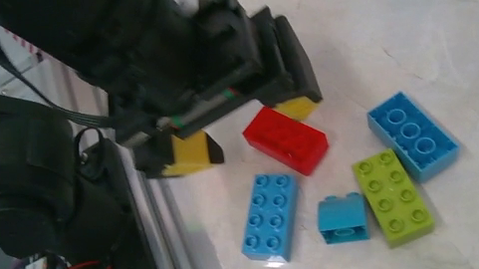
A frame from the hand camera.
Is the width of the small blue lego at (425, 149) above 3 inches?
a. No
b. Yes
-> a.
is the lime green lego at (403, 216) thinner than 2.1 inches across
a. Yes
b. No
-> a.
